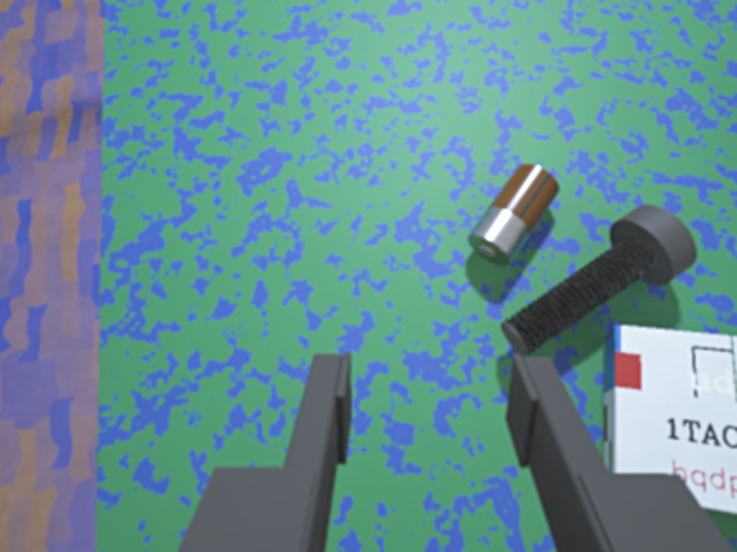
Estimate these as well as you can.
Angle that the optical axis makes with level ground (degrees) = 70 deg
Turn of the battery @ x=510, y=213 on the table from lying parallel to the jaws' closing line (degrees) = 55 deg
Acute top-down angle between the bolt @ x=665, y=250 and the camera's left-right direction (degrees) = 32 deg
